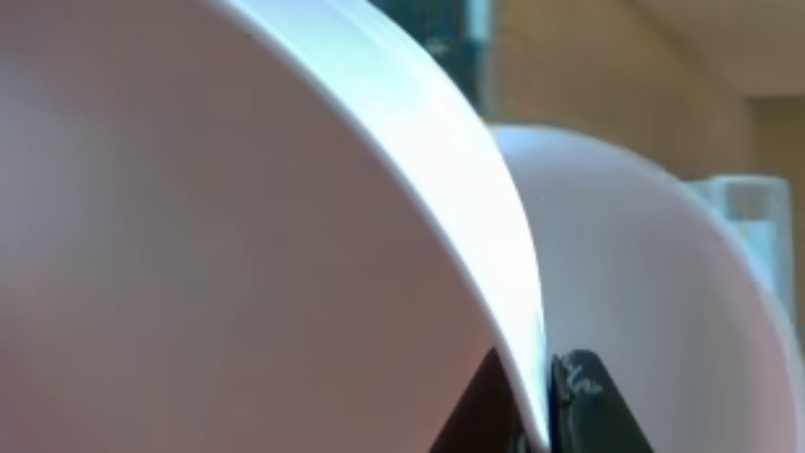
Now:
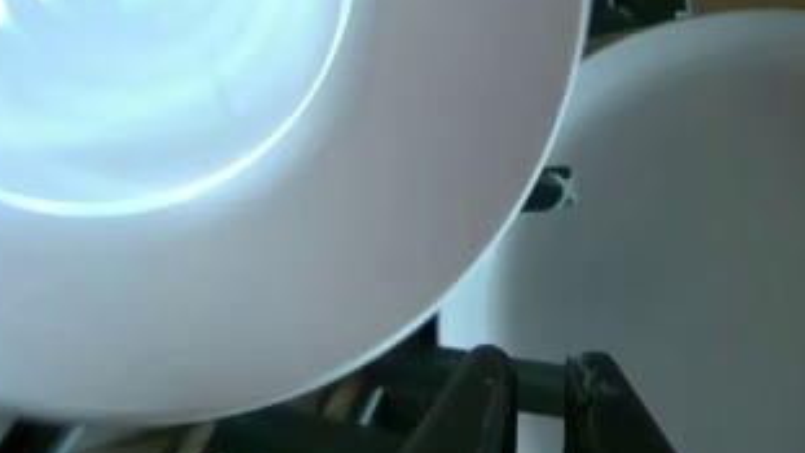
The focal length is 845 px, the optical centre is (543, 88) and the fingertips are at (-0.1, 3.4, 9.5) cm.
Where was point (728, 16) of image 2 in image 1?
[519, 130]
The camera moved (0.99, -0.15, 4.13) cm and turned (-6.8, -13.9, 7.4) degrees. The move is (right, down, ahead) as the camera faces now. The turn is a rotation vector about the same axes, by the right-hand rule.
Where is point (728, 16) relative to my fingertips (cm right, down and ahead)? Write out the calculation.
In image 1: (519, 130)
Lens distortion: small
Corrected for the turn = (519, 130) rotated by (6.8, 13.9, -7.4) degrees = (726, 18)
Shift in x = 726 - 728 = -2 px, too small to triangulate
Depth ~ 21.6 cm
Right of the camera = (x - centre x) * depth / focal length = (728 - 543) * 21.6 / 845 = 4.7 cm
Down from the camera = (y - centre y) * depth / focal length = (16 - 88) * 21.6 / 845 = -1.8 cm
Offset = (right, down, depth) - fingertips = (4.7, -1.8, 21.6) - (-0.1, 3.4, 9.5) = (4.8, -5.2, 12.1) cm
Would the fingertips close on that exact spot? no
